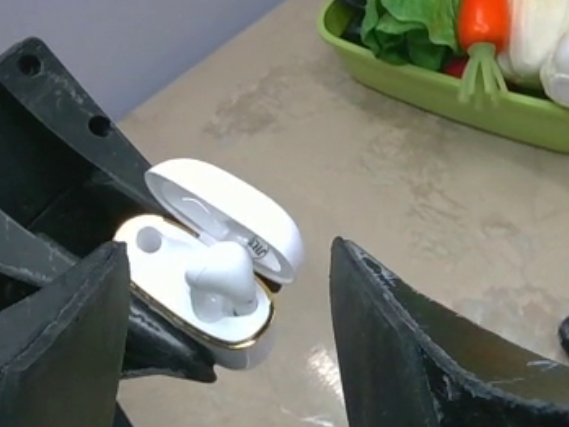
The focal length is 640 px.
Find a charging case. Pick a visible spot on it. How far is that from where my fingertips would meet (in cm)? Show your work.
Where the fingertips would meet: pixel (226, 253), depth: about 14.9 cm
Charging case: pixel (217, 207), depth: about 16.9 cm
Ahead = object depth - fingertip depth = 16.9 - 14.9 = 2.0 cm
Right of the fingertips: about -0.3 cm
Down from the fingertips: about -1.0 cm
Distance = sqrt(ahead^2 + right^2 + down^2) = sqrt(2.0^2 + (-0.3)^2 + (-1.0)^2) = 2.3 cm
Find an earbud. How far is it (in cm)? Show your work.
Position in the image: (217, 276)
Edge pixels: (213, 244), (228, 315)
Size in the image = sqrt((228 - 213)^2 + (315 - 244)^2) = 73 px
Physical size: about 1.9 cm
Depth = focal length * physical size / size in the image = 640 * 1.9 / 73 = 16.7 cm
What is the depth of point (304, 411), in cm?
50.1
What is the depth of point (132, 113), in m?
0.840
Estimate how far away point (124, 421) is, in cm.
54.6
